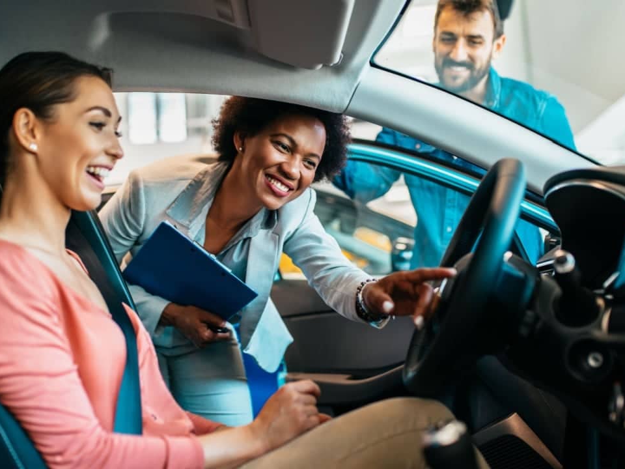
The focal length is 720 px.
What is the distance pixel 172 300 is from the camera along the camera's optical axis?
160 centimetres

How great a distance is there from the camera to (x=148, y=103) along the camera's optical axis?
18.7 ft

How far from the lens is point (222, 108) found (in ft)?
5.79

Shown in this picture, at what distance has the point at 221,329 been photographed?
1.62 metres

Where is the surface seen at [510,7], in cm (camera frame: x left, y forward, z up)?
(-65, 237, 75)

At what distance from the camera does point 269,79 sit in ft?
4.70

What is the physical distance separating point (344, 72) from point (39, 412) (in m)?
0.88

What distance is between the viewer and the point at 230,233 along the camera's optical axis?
1.69 metres

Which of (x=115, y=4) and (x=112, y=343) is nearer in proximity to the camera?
(x=112, y=343)

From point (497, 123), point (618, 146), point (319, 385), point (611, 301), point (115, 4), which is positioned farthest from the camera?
point (618, 146)

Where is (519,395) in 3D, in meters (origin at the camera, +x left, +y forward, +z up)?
(-0.41, 1.43, -0.32)

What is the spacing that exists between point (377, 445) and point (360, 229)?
204cm

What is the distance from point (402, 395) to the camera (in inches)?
74.8

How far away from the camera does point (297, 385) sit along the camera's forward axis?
1052 mm

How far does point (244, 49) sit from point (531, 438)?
92cm

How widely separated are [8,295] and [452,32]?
151 cm

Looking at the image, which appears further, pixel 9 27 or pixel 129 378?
pixel 9 27

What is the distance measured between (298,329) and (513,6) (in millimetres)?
1297

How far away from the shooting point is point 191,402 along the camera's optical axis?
5.38ft

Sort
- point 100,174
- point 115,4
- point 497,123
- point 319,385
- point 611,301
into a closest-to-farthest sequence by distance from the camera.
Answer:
point 611,301 < point 100,174 < point 115,4 < point 497,123 < point 319,385

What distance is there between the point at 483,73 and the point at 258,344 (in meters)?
0.93

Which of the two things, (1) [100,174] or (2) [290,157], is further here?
(2) [290,157]

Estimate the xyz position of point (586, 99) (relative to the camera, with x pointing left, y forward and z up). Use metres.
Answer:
(-1.87, 4.93, 0.92)
